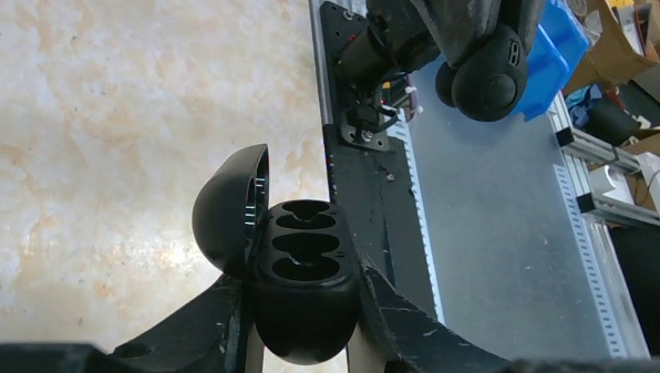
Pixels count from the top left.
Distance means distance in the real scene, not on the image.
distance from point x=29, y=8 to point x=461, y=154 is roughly fifty-one centimetres
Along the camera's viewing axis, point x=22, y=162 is thirty-two centimetres out.
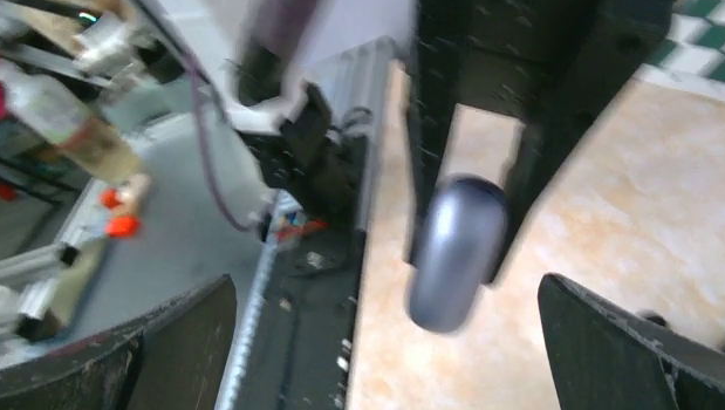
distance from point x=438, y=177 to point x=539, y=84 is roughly five centimetres
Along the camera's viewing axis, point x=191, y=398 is twelve centimetres out.
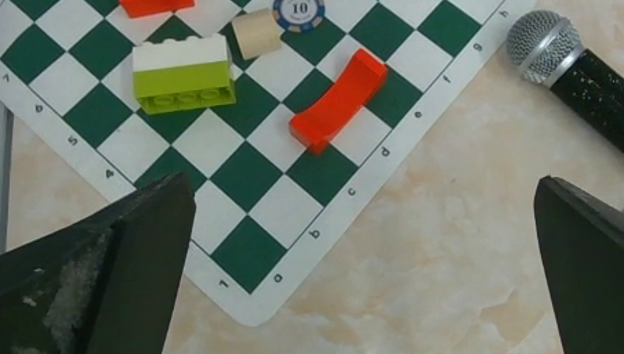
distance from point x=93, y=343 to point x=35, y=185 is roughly thirty-six centimetres
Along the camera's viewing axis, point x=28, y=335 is eight centimetres out.
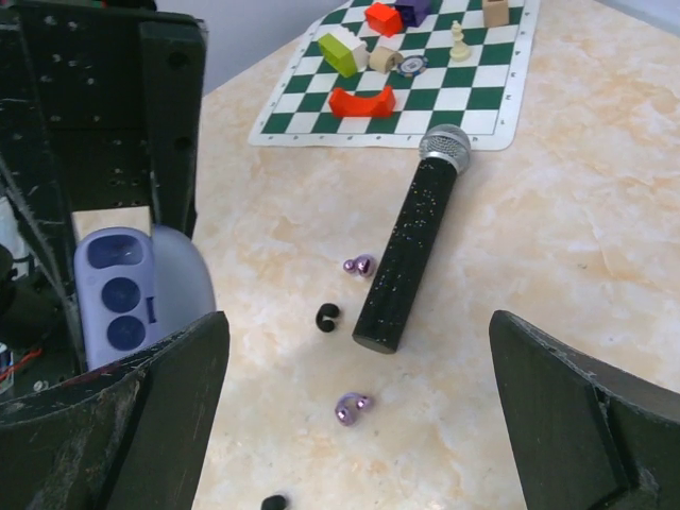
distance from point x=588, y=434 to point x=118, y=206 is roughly twenty-two centimetres
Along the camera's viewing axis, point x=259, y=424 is forty centimetres out.
